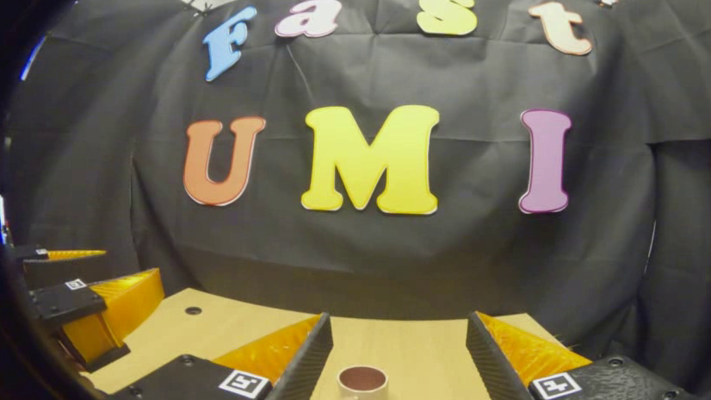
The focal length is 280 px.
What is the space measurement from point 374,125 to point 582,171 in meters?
0.581

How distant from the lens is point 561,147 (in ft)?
1.785

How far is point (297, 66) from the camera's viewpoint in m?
0.722

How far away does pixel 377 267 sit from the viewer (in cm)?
67.4

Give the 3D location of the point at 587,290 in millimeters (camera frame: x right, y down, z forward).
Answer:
(659, 313, 549)

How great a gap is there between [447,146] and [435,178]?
9.7 centimetres

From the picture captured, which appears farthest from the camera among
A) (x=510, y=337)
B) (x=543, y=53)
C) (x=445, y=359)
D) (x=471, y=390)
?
(x=543, y=53)

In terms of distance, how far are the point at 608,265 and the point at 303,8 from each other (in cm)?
137.8

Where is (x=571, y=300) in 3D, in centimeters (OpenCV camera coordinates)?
(61.4, 34.4, 56.8)

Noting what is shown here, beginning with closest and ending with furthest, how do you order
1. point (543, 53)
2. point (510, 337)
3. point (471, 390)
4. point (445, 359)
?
point (510, 337), point (471, 390), point (445, 359), point (543, 53)

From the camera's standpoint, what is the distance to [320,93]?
70.8 centimetres

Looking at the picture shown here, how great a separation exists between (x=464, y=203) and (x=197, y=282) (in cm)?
87.8

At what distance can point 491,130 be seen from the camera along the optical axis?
2.000ft

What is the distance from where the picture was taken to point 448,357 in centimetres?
49.6

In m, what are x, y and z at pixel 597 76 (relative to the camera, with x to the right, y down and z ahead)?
(0.717, -0.444, 0.511)

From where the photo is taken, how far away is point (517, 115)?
1.944 ft

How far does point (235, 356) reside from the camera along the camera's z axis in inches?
3.65

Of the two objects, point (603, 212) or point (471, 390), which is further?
point (603, 212)

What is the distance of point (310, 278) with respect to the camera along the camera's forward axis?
0.712 meters

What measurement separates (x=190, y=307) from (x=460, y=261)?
0.791m

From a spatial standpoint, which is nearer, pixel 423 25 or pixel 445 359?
pixel 445 359

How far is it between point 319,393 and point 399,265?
0.399m

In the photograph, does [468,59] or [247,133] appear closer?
[468,59]
